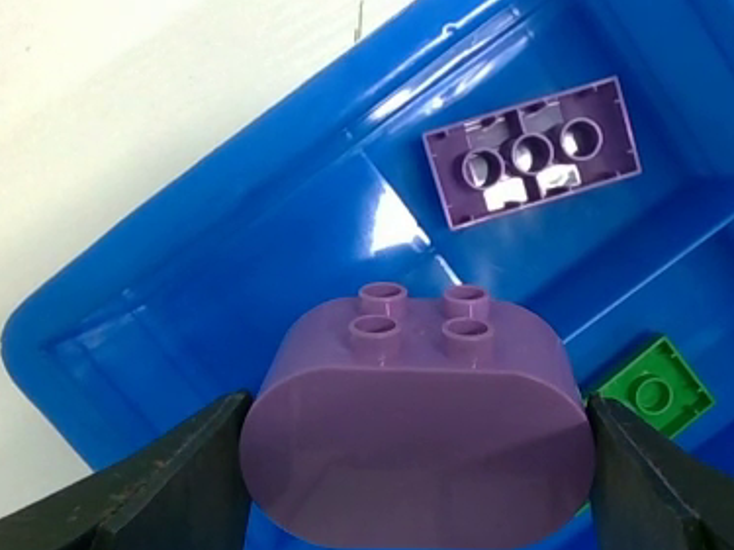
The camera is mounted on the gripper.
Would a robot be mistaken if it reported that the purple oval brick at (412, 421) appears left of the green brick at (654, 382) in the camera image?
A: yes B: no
B

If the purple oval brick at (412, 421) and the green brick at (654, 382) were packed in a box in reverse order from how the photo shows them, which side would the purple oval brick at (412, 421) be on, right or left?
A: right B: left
A

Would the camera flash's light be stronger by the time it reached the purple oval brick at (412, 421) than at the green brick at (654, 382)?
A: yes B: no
A

